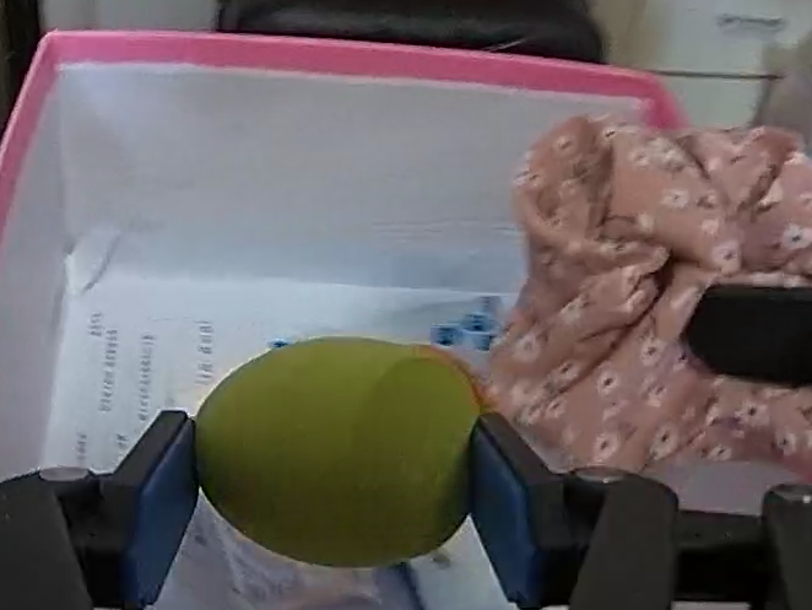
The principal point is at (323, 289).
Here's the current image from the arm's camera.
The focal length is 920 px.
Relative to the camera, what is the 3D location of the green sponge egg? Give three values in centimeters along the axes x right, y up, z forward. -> [0.1, -3.2, 12.6]
